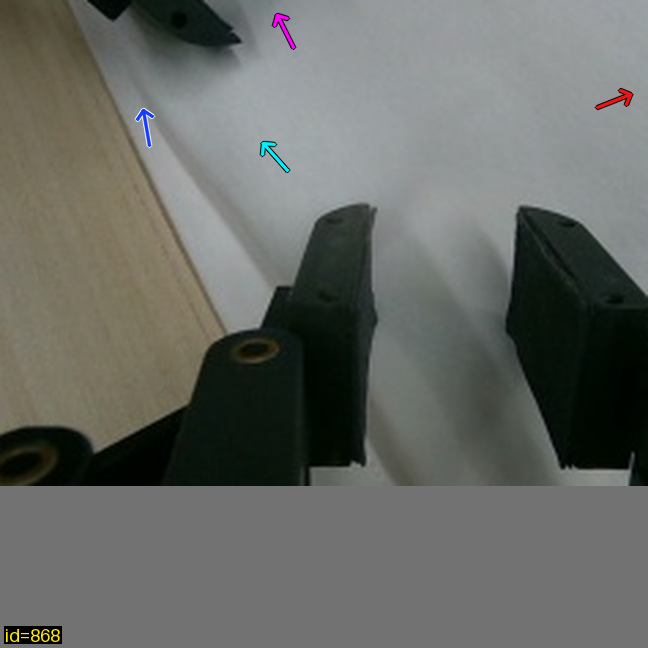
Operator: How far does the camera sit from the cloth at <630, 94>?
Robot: 5.1 inches
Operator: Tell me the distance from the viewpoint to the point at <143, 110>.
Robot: 5.1 inches
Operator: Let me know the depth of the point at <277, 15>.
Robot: 5.4 inches
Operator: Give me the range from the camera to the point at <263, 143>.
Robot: 5.0 inches
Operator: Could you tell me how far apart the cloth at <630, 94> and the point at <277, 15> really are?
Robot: 3.3 inches
